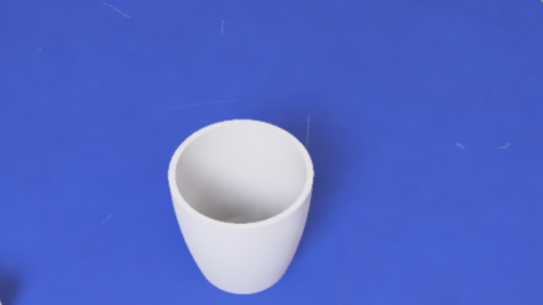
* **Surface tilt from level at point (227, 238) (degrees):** 88°
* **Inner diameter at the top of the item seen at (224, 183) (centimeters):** 4.3 cm
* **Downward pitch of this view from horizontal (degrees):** 48°
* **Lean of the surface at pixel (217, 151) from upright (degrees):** 3°
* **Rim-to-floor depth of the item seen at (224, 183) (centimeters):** 4.5 cm
